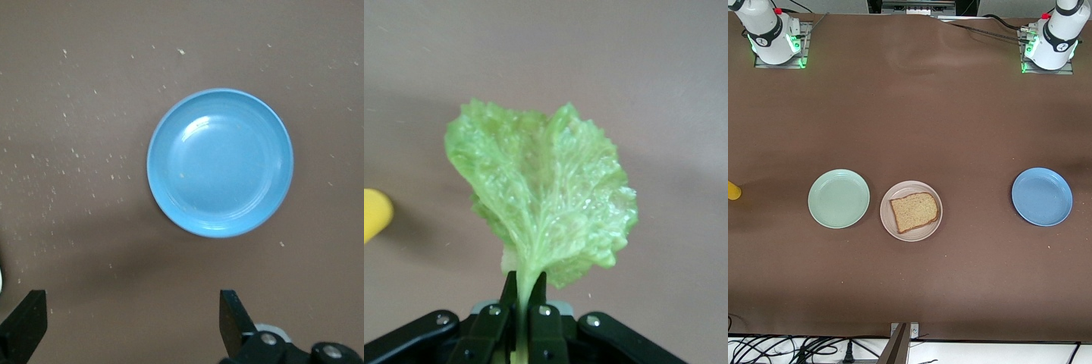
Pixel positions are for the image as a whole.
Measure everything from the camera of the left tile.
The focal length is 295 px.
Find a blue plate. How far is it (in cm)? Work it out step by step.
Location: (221, 162)
Edge pixels: (220, 88), (220, 237)
Size in pixels = 237 - 88 = 149 px
True size ≈ 19.9 cm
Depth = focal length × true size / size in pixels = 295 × 19.9 / 149 = 39.4 cm
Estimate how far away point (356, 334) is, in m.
0.463
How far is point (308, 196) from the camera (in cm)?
43.1
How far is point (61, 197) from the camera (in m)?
0.407
